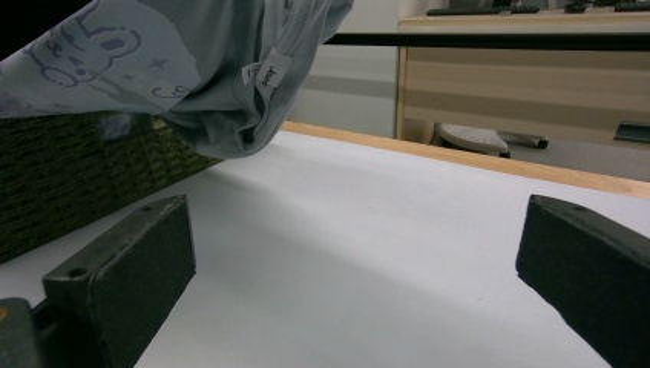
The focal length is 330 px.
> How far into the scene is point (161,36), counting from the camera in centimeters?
20.8
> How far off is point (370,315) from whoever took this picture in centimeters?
22.4
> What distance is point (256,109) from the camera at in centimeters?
27.9
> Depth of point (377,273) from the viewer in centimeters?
25.9
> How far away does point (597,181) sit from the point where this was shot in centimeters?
40.7
